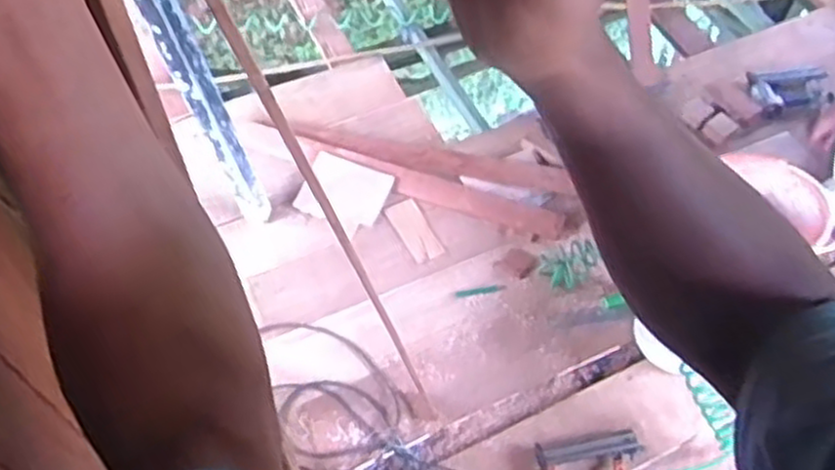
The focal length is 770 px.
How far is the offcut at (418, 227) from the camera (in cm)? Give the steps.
Endpoints: (397, 203), (432, 259)
Physical span ≈ 16.6 cm
Span in pixels = √((432 - 397)² + (259 - 203)²) = 66 px
Distance from the camera = focal length × physical span / span in pixels = 770 × 16.6 / 66 = 193.7 cm
